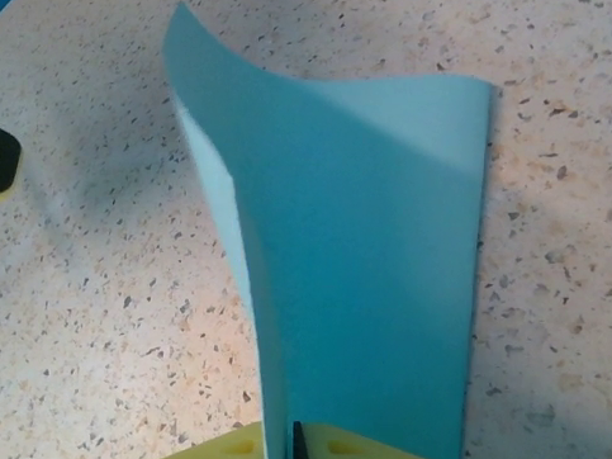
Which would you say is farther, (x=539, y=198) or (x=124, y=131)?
(x=124, y=131)

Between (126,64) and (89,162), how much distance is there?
0.063 metres

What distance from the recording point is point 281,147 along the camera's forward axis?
163 mm

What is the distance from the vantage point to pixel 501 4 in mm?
157

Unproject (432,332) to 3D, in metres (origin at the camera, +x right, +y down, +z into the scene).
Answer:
(0.029, 0.024, 0.114)

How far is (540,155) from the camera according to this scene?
12.5 cm

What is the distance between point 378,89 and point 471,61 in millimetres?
28

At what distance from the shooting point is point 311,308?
0.129m

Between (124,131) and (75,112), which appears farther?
(75,112)

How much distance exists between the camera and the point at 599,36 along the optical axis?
13.5 centimetres

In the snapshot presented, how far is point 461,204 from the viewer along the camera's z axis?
126 millimetres

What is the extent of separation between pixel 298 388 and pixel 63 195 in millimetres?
159

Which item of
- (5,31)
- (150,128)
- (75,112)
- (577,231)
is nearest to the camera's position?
(577,231)

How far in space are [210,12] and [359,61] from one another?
0.104 m

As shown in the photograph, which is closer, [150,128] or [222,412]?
[222,412]

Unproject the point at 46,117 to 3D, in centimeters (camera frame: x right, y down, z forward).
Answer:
(-14.5, -6.3, 27.3)

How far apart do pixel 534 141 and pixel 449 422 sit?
0.238 ft

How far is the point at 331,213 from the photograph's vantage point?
0.462 ft

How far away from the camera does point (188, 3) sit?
0.845ft

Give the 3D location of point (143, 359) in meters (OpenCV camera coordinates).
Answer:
(-0.051, 0.041, 0.151)

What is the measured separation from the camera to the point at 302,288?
13.3 cm

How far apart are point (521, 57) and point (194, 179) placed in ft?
0.369

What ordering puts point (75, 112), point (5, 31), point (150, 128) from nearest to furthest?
point (150, 128), point (75, 112), point (5, 31)
